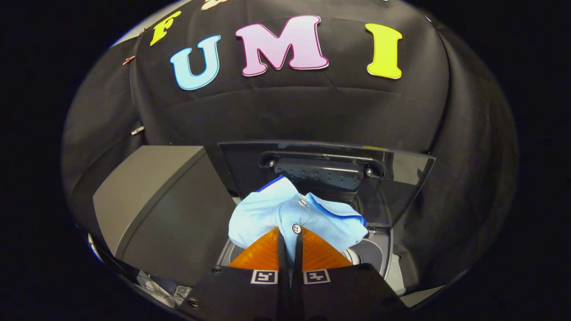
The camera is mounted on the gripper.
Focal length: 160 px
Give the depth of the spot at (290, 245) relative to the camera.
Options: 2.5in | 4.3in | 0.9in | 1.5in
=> 4.3in
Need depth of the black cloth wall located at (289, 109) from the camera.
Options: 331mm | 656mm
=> 656mm
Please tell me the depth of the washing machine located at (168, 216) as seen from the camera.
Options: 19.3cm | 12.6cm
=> 19.3cm
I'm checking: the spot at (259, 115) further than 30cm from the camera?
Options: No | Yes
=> Yes
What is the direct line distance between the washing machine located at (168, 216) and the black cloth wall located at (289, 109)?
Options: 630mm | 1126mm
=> 630mm
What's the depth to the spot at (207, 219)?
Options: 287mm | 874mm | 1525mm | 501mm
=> 287mm
